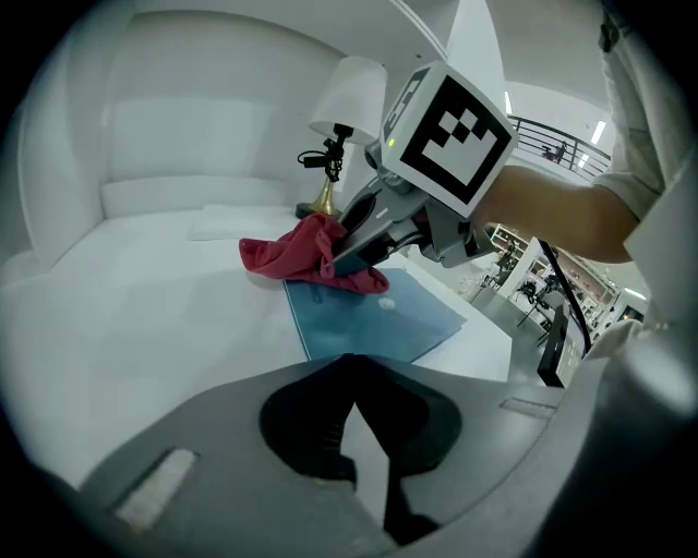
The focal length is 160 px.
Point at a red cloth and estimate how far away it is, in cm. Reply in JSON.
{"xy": [301, 254], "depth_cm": 14.7}
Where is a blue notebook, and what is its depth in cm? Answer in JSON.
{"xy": [404, 323], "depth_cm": 17.0}
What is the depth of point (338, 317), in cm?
15.3
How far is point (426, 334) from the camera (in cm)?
16.5
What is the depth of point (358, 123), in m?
0.241
